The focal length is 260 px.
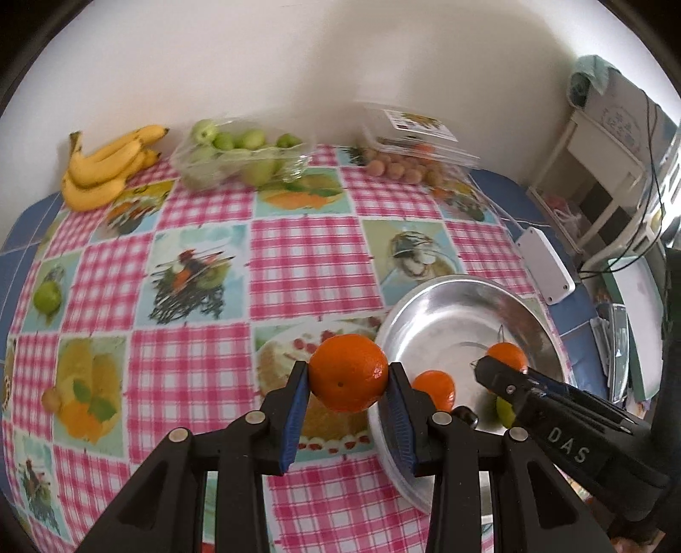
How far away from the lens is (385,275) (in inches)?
10.51

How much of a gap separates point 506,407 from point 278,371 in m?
0.202

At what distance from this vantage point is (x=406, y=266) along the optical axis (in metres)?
0.279

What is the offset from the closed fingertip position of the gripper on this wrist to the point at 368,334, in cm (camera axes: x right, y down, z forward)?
(2.1, -0.4, 10.0)

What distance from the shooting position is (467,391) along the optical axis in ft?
0.710

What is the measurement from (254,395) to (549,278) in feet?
1.296

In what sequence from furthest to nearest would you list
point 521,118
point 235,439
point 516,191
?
point 516,191, point 521,118, point 235,439

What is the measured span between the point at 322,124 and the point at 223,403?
1.390 ft

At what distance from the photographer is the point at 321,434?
0.593ft

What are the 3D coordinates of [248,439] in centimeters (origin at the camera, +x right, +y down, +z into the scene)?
(-2.7, 3.9, 6.3)

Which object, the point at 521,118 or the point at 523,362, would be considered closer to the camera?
the point at 523,362

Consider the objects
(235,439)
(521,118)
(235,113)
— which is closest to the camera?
(235,439)

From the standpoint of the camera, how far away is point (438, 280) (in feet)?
0.764

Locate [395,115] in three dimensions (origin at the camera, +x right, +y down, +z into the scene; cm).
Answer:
(7.6, -27.7, 32.0)

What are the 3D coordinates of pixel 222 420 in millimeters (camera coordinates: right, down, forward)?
(-95, 94, 170)

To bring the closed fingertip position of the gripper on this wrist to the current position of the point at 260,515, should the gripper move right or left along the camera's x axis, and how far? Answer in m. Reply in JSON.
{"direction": "left", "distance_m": 0.018}

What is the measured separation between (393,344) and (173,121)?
466 millimetres

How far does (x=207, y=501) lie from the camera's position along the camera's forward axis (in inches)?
5.23

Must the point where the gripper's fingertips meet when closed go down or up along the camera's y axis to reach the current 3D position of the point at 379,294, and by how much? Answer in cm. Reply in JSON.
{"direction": "up", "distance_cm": 4.0}

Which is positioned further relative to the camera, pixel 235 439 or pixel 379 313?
pixel 379 313

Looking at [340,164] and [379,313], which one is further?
[340,164]

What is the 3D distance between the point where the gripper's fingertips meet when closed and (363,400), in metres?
0.028

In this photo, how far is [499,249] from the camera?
1.080 ft

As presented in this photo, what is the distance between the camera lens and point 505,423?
184 mm

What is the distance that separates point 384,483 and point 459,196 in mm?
413

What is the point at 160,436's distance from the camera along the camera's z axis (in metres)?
0.150

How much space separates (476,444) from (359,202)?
0.305 metres
